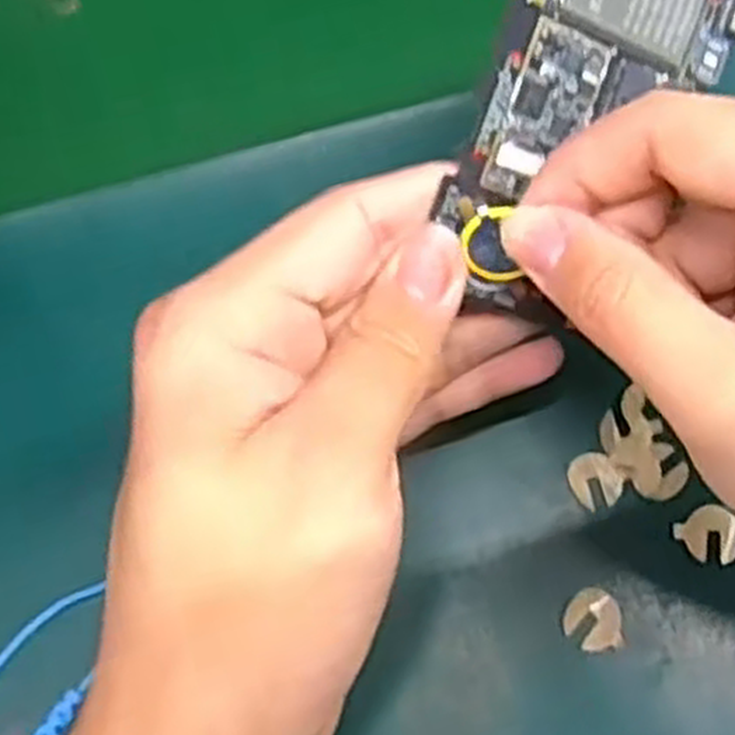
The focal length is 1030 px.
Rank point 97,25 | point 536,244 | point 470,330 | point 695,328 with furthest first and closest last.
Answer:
point 97,25 > point 470,330 > point 536,244 > point 695,328

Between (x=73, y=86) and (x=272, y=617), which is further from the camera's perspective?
(x=73, y=86)

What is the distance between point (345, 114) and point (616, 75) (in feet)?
0.633

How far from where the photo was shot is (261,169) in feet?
1.235

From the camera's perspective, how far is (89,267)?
37.7cm

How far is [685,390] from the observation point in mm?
207

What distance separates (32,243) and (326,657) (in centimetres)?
21.5

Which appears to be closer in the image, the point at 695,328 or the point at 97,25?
the point at 695,328

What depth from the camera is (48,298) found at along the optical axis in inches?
14.73

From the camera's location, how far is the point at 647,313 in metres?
0.212

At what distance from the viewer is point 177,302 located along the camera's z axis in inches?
9.11

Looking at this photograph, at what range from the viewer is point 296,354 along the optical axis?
0.235 m

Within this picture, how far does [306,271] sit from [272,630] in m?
0.076

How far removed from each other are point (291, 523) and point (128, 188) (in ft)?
0.664

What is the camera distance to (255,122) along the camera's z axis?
0.428 metres

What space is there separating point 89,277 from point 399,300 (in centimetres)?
17.0

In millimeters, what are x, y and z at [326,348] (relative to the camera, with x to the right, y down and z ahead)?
(-9, -5, 247)

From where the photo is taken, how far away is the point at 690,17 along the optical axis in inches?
9.98

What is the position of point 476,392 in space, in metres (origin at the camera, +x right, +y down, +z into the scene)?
(0.030, 0.006, 0.283)

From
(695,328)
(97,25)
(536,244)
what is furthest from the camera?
(97,25)

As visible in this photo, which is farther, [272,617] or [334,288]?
[334,288]

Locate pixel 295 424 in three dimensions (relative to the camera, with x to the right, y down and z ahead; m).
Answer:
(-0.014, 0.011, 0.220)

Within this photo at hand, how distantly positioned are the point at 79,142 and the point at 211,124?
1.98 inches
